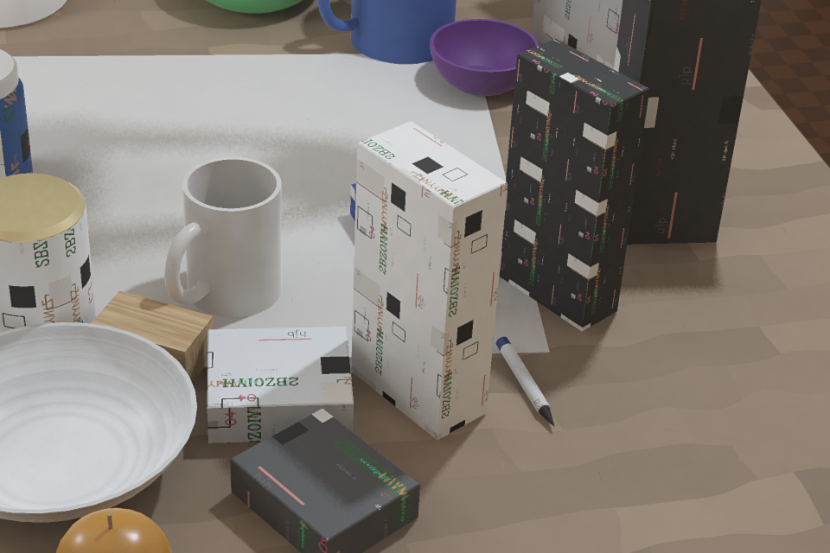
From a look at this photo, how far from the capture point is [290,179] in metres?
1.28

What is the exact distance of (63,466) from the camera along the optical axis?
3.317 ft

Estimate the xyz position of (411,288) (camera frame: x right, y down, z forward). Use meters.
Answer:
(-0.002, 0.007, 1.008)

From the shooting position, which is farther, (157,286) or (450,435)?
(157,286)

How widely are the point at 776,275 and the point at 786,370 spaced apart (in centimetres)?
10.9

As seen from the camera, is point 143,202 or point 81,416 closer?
point 81,416

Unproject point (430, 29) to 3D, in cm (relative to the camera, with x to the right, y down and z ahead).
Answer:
(1.3, -21.0, 142.1)

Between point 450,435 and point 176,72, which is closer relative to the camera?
point 450,435

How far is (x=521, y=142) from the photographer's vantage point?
3.662ft

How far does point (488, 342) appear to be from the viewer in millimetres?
1034

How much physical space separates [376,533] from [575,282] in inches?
9.94

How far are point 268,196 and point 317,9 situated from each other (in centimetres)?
40.9

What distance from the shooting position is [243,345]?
3.511 ft

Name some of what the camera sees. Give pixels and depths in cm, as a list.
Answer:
- box (425, 276): 99.1 cm

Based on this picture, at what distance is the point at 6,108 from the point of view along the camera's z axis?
1.19m

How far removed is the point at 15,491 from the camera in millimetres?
992

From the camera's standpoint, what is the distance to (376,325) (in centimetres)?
105.4

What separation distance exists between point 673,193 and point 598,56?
0.23m
